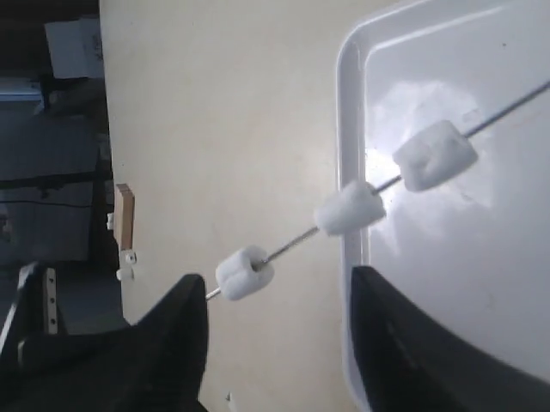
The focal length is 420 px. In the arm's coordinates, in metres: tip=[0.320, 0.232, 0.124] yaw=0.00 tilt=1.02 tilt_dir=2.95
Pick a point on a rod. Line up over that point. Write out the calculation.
Rod: pixel (541, 89)
Spot straight below the gripper: (534, 236)
Offset right in the image: about -0.005 m
Offset up in the image: about 0.065 m
Image right, in the arm's axes = (cos(yaw), sin(yaw)) = (cos(0.00), sin(0.00)) = (1.000, 0.000)
Image up, in the arm's axes = (-sin(yaw), cos(yaw)) = (0.000, 1.000)
Move = offset right * image right + offset up * image up = -0.005 * (1.000, 0.000) + 0.065 * (0.000, 1.000) = (-0.005, 0.065) m
New position = tip + move = (0.320, 0.232) + (-0.005, 0.065) = (0.315, 0.297) m
Distance to move = sqrt((-0.005)^2 + 0.065^2) = 0.065 m
Already lined up (within 0.02 m)? 0.065 >= 0.02, so no
